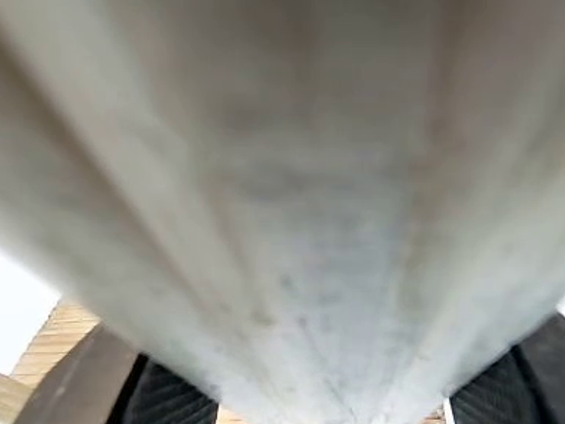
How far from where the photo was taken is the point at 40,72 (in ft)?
0.13

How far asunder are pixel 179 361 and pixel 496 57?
59 mm

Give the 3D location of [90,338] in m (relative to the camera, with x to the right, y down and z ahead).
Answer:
(-0.029, 0.019, 0.070)

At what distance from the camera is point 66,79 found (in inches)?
1.52

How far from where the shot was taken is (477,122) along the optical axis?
0.04 m

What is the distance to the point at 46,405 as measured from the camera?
6.0 centimetres

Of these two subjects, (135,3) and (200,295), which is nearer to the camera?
(135,3)

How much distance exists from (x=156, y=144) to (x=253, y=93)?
11mm

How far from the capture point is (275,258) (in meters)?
0.05

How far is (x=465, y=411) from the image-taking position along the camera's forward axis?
2.97 inches

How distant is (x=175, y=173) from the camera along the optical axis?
43 mm

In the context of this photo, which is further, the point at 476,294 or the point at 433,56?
the point at 476,294

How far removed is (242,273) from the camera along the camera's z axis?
52 millimetres

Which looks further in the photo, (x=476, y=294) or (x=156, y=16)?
(x=476, y=294)

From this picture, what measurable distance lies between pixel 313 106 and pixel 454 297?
0.03m

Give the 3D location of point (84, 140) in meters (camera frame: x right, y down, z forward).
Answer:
(-0.018, -0.007, 0.042)

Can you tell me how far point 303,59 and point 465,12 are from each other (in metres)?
0.01

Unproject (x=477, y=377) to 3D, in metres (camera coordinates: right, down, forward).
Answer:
(0.032, 0.027, 0.070)

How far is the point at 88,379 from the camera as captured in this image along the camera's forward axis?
6.3 centimetres
